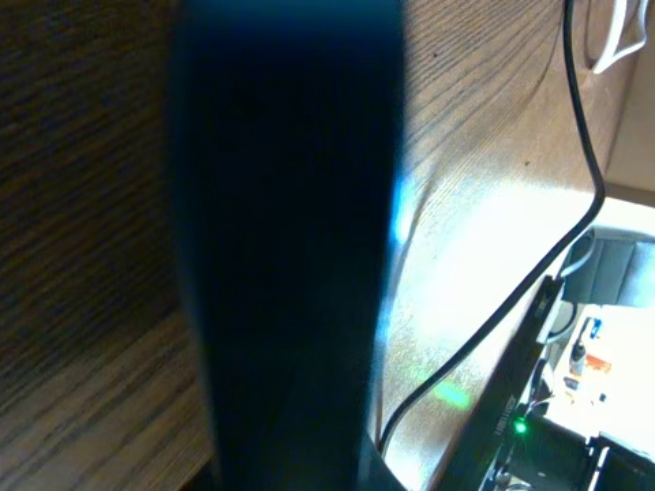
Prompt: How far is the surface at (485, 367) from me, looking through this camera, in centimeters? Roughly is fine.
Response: 39 cm

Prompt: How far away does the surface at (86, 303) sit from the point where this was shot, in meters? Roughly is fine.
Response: 0.08 m

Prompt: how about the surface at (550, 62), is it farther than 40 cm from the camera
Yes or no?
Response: no

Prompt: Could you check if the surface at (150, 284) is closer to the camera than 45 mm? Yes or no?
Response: no

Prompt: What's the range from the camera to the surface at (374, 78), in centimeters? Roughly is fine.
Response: 13 cm

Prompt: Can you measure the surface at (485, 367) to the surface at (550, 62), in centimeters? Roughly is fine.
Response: 25 cm

